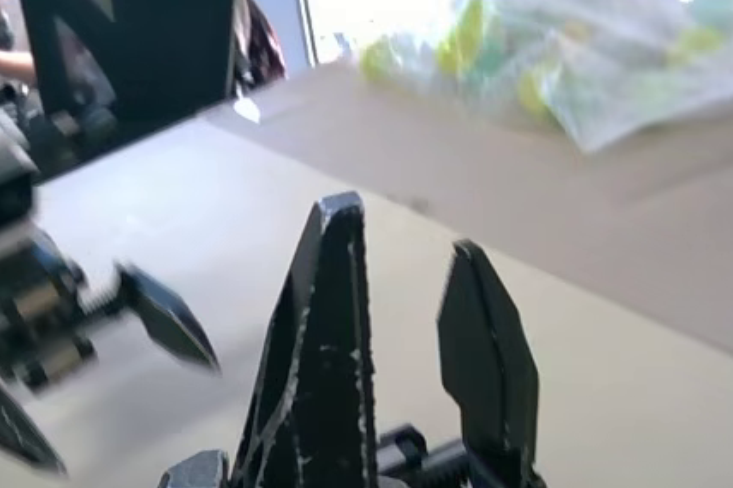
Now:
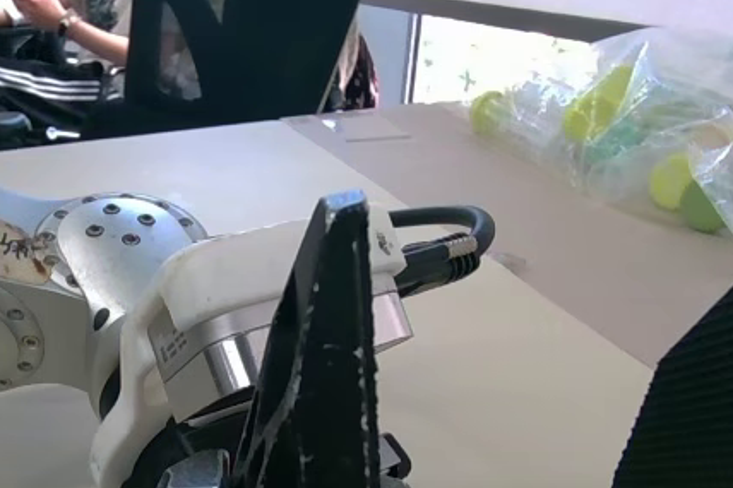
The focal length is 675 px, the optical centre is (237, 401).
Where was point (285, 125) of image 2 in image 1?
[203, 122]
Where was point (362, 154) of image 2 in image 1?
[276, 133]
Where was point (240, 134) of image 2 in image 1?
[166, 142]
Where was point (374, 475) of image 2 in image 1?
on the gripper
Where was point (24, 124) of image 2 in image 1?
out of view
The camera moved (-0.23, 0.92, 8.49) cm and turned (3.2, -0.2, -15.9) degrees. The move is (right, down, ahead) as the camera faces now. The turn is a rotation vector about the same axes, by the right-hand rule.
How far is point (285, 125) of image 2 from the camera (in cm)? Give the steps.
In image 1: (203, 122)
Lens distortion: small
Corrected for the turn = (203, 122) rotated by (-3.2, 0.2, 15.9) degrees = (277, 166)
Shift in y = 166 - 125 = 41 px
Pixels from centre = 166 - 401 = -235 px
Depth = (focal length × move down - pixels from centre × move ahead) / shift = (675 × 0.92 - (-235) × 8.49) / 41 = (621 - (-1995.15)) / 41 = 2616.15 / 41 = 63.8 cm
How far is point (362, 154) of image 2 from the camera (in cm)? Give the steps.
In image 1: (276, 133)
Lens distortion: small
Corrected for the turn = (276, 133) rotated by (-3.2, 0.2, 15.9) degrees = (343, 196)
Shift in y = 196 - 154 = 42 px
Pixels from centre = 196 - 401 = -205 px
Depth = (focal length × move down - pixels from centre × move ahead) / shift = (675 × 0.92 - (-205) × 8.49) / 42 = (621 - (-1740.45)) / 42 = 2361.45 / 42 = 56.2 cm
